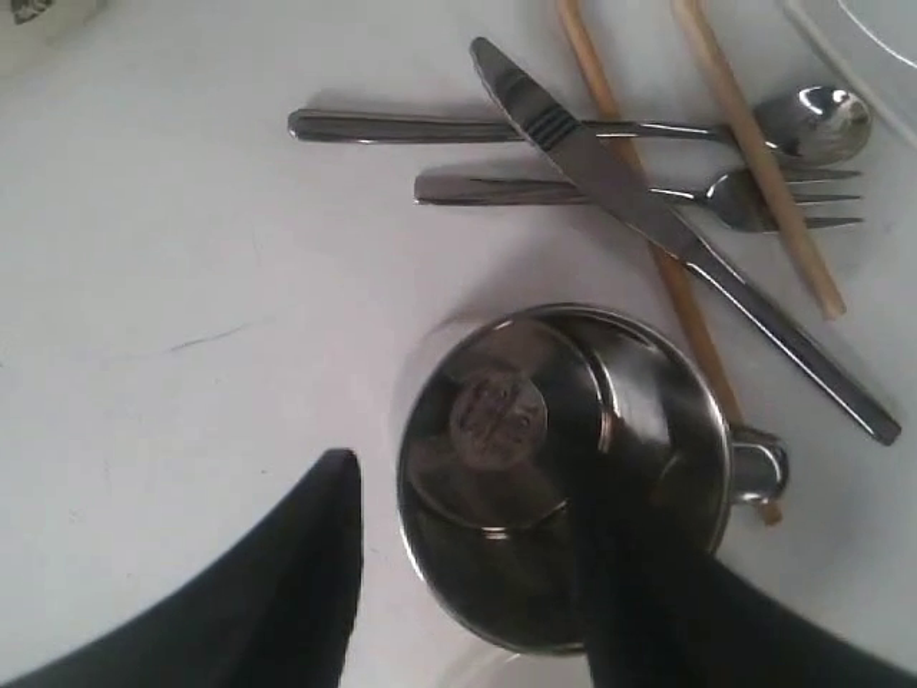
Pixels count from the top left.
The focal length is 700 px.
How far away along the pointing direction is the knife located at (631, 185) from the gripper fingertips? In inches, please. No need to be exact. 6 inches
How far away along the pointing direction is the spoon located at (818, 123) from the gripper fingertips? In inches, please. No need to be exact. 6 inches
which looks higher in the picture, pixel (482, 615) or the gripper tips The gripper tips
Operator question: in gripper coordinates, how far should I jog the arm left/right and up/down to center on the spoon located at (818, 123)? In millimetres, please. 129 millimetres to the right, 45 millimetres up
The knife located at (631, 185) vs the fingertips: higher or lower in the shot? Higher
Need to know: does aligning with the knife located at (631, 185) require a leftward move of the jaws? No
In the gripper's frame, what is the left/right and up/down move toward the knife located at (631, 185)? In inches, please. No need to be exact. 2 inches to the right; 1 inch up
